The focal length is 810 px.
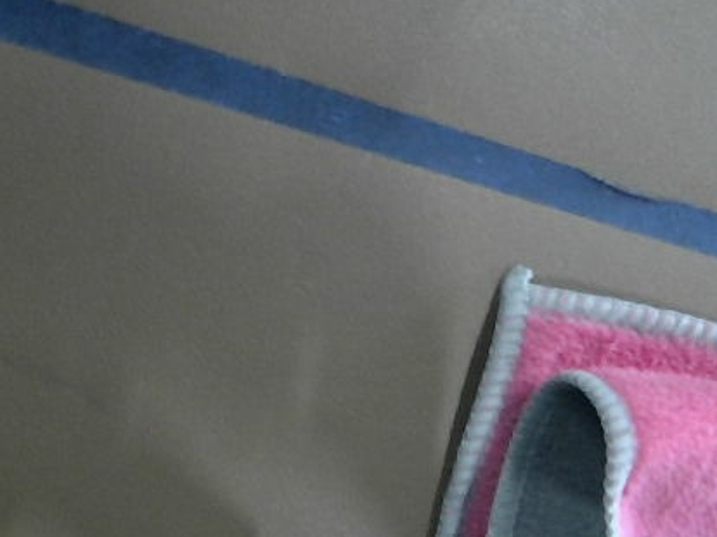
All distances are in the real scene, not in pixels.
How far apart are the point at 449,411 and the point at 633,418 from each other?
0.130 ft

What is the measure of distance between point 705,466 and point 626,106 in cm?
8.1

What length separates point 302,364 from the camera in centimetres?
17.1

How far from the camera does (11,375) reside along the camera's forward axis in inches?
6.23

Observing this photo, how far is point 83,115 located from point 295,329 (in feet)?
0.196

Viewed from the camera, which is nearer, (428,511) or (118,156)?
(118,156)

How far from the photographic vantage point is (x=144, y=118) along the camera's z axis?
16.0 centimetres

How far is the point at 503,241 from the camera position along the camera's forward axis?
0.586 feet

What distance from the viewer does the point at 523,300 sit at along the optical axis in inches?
6.99

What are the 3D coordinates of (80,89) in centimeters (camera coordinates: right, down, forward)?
(-5.4, -3.5, 15.7)

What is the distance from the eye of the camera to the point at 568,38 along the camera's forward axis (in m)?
0.178

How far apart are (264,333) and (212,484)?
3.3 cm

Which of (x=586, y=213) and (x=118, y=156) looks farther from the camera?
(x=586, y=213)

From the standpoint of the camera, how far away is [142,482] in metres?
0.166

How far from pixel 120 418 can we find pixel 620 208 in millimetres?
119

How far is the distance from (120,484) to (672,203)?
0.137 meters

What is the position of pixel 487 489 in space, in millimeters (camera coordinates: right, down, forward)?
(29, 49, 179)

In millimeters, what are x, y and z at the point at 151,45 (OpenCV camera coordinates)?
(-41, -44, 159)

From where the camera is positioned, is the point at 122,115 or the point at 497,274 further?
the point at 497,274

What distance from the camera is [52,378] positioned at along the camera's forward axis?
0.160 m

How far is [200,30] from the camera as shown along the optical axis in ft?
0.527
